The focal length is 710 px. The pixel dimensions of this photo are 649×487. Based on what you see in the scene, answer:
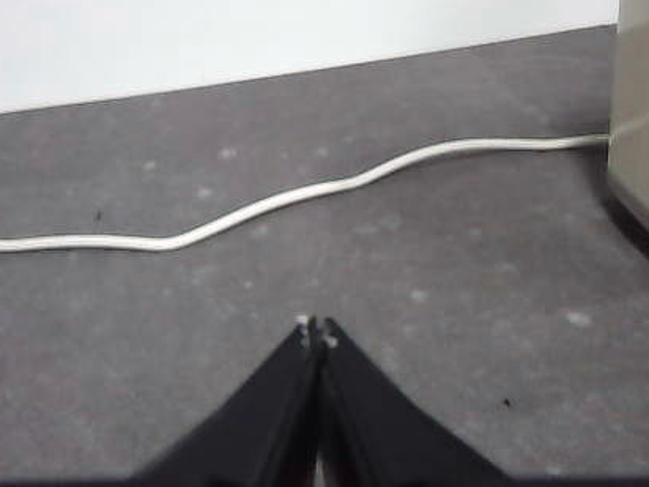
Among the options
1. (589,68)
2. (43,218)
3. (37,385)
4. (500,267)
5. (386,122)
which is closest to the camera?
(37,385)

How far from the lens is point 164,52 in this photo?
29.58 inches

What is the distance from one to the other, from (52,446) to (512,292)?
23.9 cm

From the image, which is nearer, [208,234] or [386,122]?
[208,234]

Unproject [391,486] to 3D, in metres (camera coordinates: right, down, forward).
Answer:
(0.007, 0.025, 0.077)

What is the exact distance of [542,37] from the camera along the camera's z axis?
0.77 meters

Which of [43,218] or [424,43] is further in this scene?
[424,43]

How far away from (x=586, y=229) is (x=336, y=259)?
0.15m

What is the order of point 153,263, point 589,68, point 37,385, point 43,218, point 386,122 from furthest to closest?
point 589,68 → point 386,122 → point 43,218 → point 153,263 → point 37,385

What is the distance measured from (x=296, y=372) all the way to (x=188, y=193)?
0.44 metres

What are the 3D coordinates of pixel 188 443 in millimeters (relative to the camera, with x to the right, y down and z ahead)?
(-17, 24, 89)

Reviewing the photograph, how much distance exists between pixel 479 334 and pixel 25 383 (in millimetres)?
230

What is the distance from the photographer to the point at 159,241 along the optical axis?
0.47 m

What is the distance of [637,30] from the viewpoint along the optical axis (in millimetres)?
357

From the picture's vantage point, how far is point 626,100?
0.39 m

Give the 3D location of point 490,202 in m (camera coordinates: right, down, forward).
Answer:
(0.109, -0.027, 0.472)

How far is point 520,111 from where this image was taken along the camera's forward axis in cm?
60.0

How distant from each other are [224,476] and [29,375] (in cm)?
32.8

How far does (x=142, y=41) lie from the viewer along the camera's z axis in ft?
2.44

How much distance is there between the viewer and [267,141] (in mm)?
611

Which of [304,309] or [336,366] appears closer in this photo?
[336,366]

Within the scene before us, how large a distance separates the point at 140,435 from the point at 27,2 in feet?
1.80

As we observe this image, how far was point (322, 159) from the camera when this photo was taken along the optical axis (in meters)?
0.56
